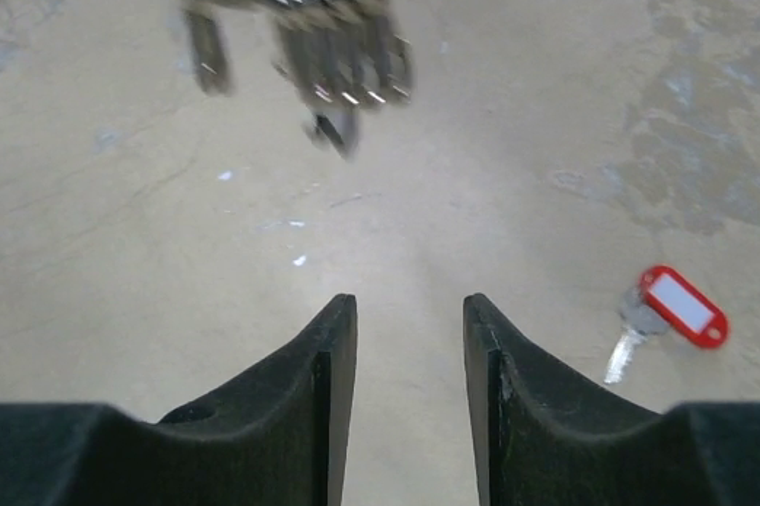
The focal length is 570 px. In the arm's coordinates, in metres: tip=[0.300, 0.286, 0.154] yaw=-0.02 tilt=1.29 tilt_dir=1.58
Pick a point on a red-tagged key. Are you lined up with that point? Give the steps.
Red-tagged key: pixel (670, 313)
Going straight down, the gripper lands at: (436, 388)
Gap right in the picture ≈ 0.115 m
Gap up in the picture ≈ 0.034 m
Picture right, in the arm's axes = (cos(yaw), sin(yaw)) = (cos(-0.02), sin(-0.02)) = (1.000, -0.020)
Picture up, in the arm's axes = (-sin(yaw), cos(yaw)) = (0.020, 1.000)
Move = gap right * picture right + gap up * picture up = 0.115 * (1.000, -0.020) + 0.034 * (0.020, 1.000) = (0.116, 0.032) m
New position = tip + move = (0.300, 0.286) + (0.116, 0.032) = (0.416, 0.318) m
Distance to move = sqrt(0.116^2 + 0.032^2) = 0.120 m
Lined up (within 0.02 m)? 0.120 >= 0.02, so no
